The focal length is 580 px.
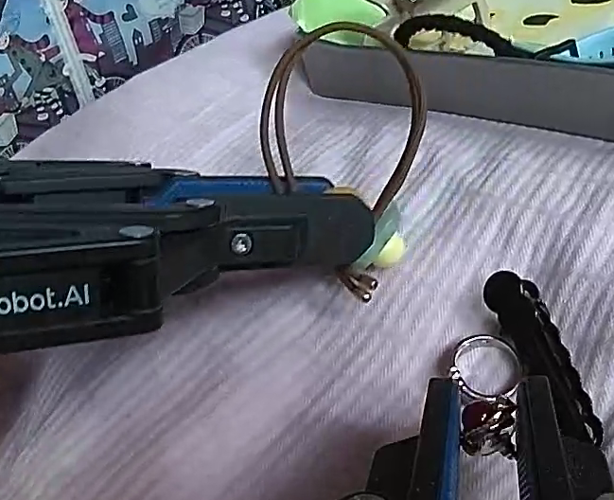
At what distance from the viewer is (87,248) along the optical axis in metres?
0.099

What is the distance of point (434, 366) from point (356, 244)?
0.129 feet

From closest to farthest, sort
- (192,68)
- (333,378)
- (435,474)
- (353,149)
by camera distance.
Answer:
(435,474) → (333,378) → (353,149) → (192,68)

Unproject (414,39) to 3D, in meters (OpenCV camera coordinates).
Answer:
(0.041, -0.087, 0.227)

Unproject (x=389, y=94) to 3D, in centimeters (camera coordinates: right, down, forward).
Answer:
(3.5, -6.9, 24.9)

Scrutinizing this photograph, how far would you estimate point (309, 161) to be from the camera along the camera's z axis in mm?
234

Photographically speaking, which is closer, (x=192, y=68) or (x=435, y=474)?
(x=435, y=474)

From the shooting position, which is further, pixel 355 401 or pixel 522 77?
pixel 522 77

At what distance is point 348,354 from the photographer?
6.56 inches

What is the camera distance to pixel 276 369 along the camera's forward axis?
0.546ft

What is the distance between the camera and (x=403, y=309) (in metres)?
0.170

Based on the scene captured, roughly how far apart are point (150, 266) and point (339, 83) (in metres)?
0.188

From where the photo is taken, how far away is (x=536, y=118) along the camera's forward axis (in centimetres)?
19.8

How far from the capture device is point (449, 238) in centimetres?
18.0

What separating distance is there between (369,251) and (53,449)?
11.1cm

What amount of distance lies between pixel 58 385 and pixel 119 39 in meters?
0.821

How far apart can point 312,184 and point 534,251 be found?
7.0 centimetres

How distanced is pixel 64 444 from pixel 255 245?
0.084m

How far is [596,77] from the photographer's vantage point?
6.54 inches

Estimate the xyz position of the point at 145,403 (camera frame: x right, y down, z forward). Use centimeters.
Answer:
(-4.8, 4.3, 15.9)

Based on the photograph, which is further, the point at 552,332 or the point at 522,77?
the point at 522,77

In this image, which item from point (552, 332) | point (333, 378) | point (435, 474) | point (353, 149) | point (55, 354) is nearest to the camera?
point (435, 474)

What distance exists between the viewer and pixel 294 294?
18.5 cm
